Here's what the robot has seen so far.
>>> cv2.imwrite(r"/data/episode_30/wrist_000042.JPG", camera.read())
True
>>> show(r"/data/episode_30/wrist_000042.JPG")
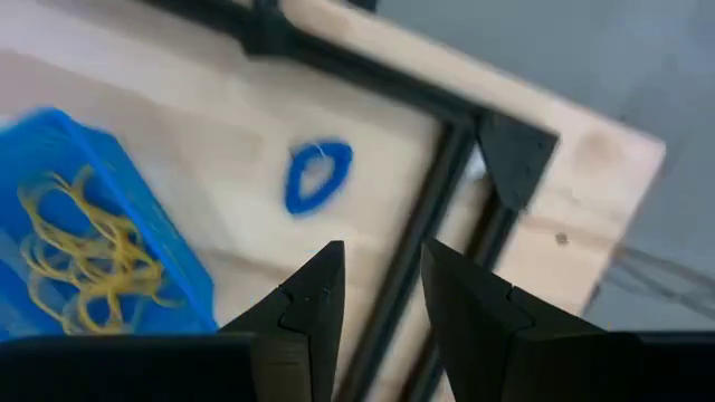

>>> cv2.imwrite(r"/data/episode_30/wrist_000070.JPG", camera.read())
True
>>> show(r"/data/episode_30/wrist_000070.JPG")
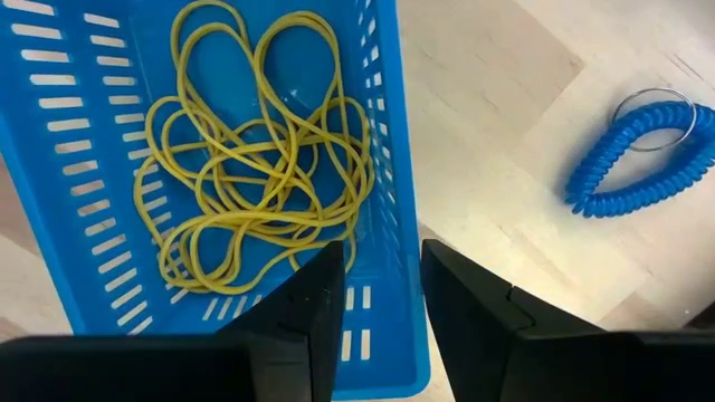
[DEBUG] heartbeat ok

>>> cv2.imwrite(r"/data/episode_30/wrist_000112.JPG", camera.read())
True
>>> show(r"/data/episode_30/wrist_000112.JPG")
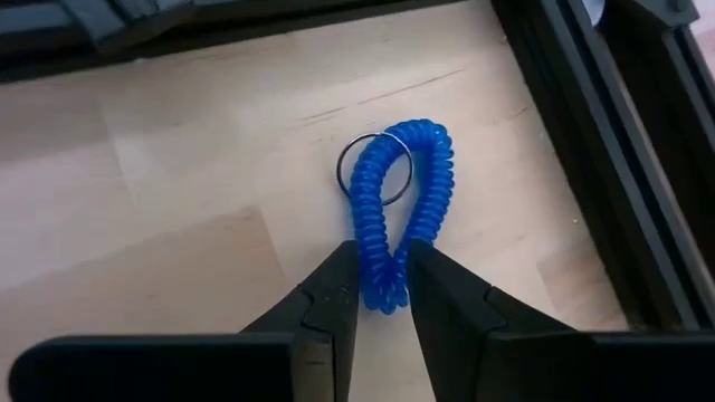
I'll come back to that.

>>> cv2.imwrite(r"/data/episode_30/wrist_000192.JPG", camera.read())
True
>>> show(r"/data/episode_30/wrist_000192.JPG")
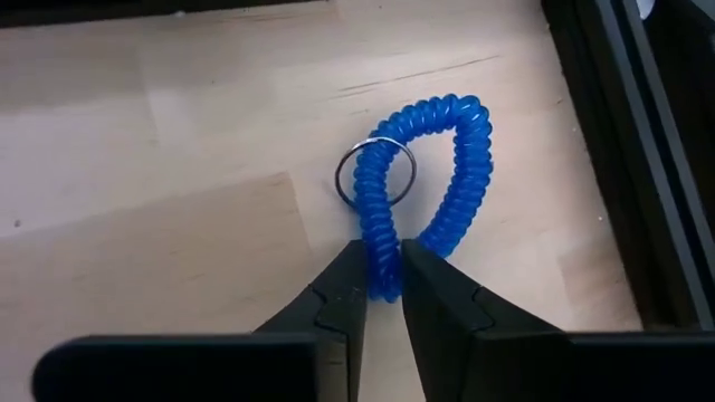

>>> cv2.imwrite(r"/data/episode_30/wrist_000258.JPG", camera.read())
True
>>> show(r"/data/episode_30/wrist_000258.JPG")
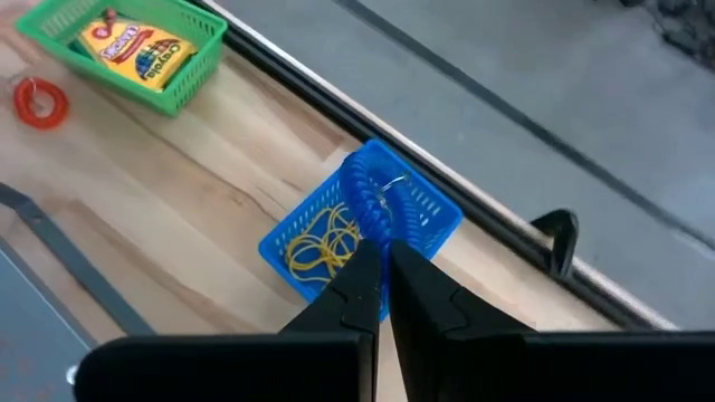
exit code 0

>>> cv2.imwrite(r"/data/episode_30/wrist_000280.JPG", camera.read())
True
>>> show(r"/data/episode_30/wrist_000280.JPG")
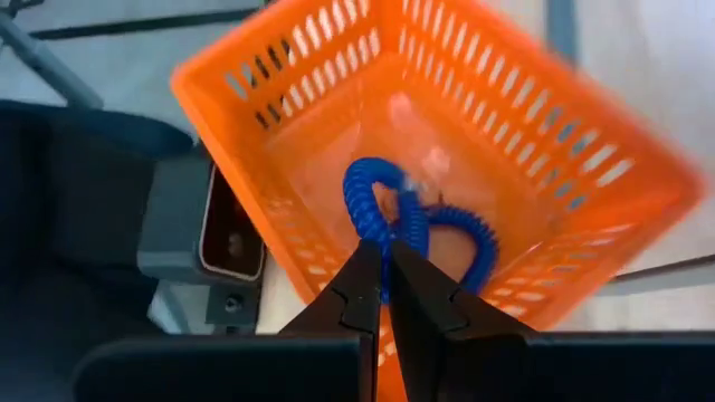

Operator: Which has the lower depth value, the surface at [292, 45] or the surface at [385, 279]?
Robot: the surface at [385, 279]
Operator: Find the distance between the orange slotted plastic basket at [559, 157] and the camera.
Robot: 5.7 inches
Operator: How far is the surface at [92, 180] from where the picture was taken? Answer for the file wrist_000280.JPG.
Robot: 16.1 inches
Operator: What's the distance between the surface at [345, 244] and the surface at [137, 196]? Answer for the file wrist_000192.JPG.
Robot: 2.3 inches
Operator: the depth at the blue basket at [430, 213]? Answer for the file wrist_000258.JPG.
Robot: 13.3 inches
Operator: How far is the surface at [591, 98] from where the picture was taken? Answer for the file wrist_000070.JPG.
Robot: 5.5 inches
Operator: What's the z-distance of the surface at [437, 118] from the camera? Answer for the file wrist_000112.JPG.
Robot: 5.1 inches
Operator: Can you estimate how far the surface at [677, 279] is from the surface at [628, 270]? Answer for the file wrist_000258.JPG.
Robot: 8.8 inches
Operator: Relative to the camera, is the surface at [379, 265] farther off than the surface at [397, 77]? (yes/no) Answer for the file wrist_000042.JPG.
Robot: yes
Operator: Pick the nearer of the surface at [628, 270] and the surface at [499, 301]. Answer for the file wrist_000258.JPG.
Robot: the surface at [499, 301]
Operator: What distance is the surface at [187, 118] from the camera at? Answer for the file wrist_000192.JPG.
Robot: 3.9 inches
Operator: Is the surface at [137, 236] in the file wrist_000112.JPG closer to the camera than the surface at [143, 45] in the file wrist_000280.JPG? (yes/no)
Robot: yes
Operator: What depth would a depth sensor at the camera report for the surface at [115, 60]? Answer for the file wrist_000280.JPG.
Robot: 54.5 inches
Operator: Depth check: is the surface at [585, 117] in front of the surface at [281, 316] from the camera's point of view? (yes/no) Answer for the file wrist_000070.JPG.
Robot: no
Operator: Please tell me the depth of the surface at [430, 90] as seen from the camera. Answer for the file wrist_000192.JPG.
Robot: 4.8 inches
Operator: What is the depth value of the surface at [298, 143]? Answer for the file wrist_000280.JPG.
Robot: 7.5 inches
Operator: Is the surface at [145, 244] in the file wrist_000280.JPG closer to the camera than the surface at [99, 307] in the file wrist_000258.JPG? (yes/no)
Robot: yes
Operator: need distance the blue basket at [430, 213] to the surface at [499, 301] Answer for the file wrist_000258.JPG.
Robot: 4.8 inches
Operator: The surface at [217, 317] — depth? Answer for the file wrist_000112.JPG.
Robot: 4.0 inches
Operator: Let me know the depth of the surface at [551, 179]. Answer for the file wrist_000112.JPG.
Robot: 5.5 inches
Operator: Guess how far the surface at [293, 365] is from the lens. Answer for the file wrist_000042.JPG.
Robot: 1.9 inches
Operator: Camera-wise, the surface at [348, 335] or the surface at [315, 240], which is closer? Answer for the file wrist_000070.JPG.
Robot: the surface at [348, 335]
